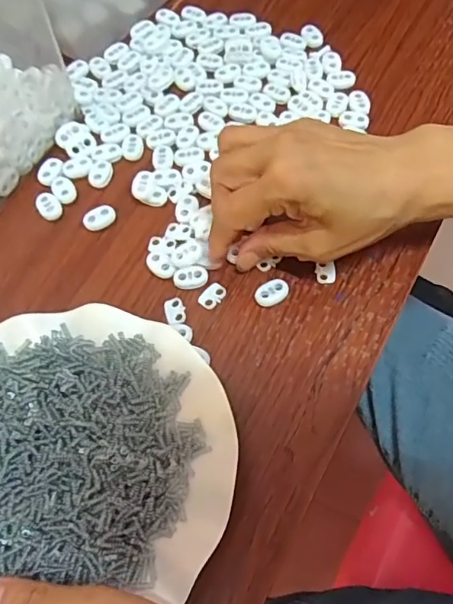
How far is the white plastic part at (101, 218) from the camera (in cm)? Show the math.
Edges: (82, 218), (116, 218)
Actual span ≈ 2.3 cm
Apparent span = 116 - 82 = 34 px
Focal length ≈ 510 px
Depth = focal length · actual span / apparent span = 510 · 2.3 / 34 = 34.5 cm
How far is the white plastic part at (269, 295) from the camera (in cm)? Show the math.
Edges: (254, 293), (288, 293)
Actual span ≈ 2.2 cm
Apparent span = 288 - 254 = 34 px
Depth = focal length · actual span / apparent span = 510 · 2.2 / 34 = 33.0 cm
